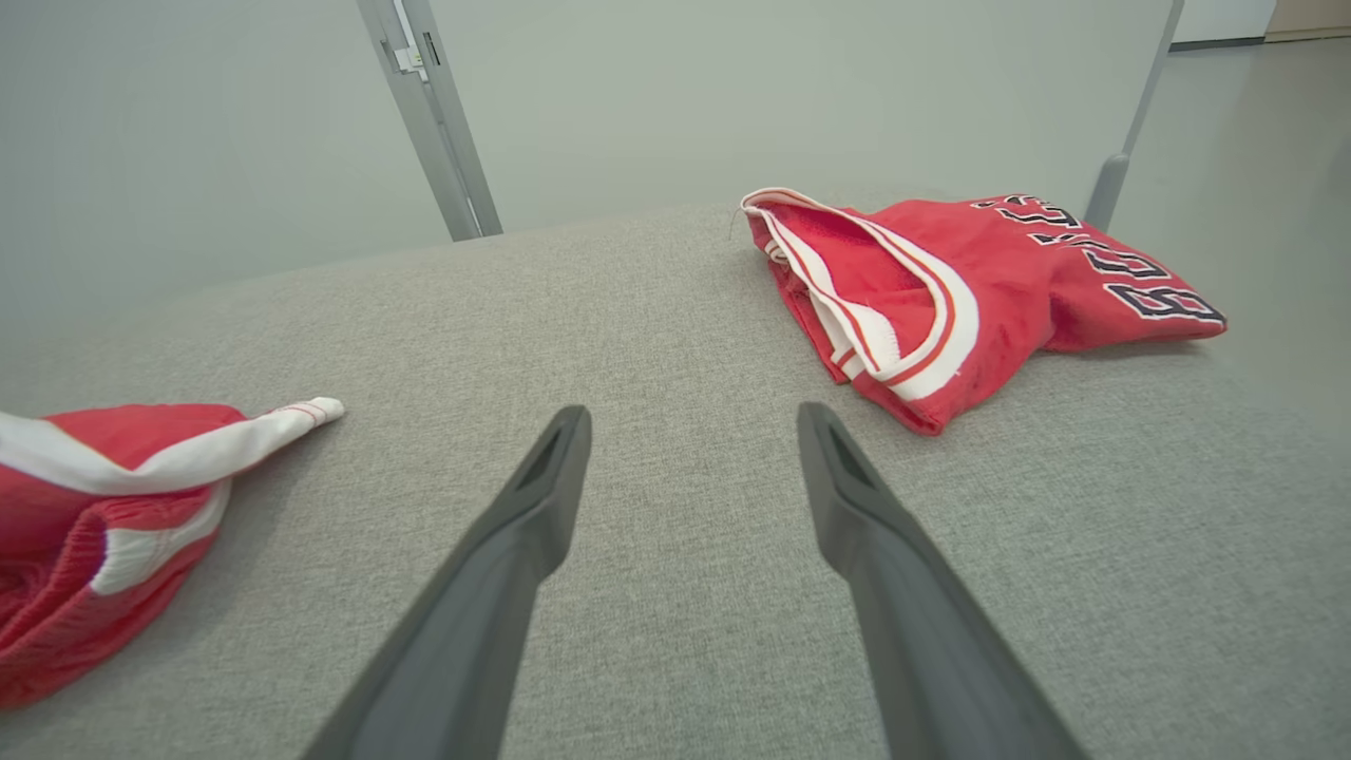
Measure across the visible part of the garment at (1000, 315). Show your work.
Actual span ~ 21.1 cm
Opposite edges: (790, 309), (1225, 322)
Apparent span = sqrt((1225 - 790)**2 + (322 - 309)**2) = 435 px
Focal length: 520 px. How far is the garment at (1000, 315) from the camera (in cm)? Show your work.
Depth = focal length * actual span / apparent span = 520 * 21.1 / 435 = 25.2 cm
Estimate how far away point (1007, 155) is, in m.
0.779
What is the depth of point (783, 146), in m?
0.715
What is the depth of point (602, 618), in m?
0.174
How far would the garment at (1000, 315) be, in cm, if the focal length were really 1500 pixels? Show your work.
Depth = focal length * actual span / apparent span = 1500 * 21.1 / 435 = 72.8 cm
